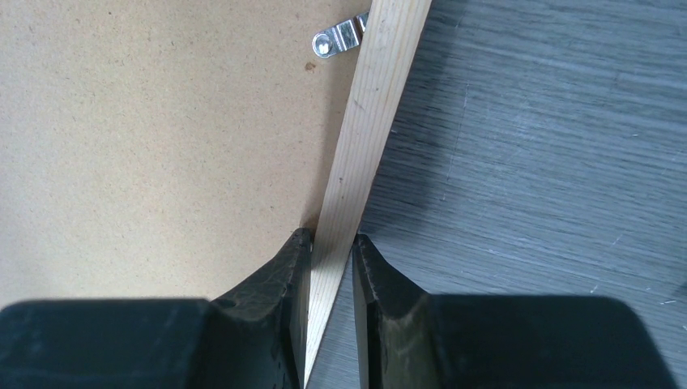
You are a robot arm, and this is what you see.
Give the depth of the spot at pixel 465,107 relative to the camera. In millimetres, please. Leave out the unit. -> 116
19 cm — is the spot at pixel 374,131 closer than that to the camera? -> yes
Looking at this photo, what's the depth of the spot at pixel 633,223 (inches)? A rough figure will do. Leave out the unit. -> 5
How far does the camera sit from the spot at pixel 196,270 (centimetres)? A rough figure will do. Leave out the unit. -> 18
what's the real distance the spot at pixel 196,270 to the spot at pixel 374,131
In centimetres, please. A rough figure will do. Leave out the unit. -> 12
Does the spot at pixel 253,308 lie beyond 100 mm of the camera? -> no
